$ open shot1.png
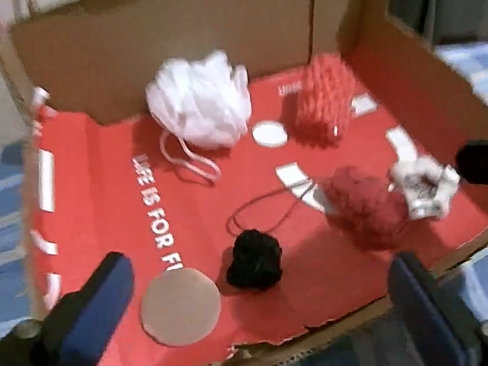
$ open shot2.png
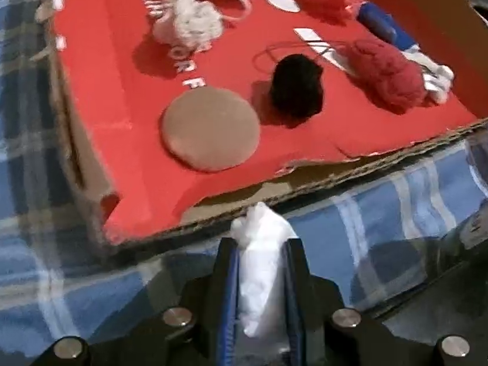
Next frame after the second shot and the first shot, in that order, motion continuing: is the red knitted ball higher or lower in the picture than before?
lower

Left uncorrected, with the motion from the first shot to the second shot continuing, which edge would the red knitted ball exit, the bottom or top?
top

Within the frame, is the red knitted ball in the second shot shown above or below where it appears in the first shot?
above

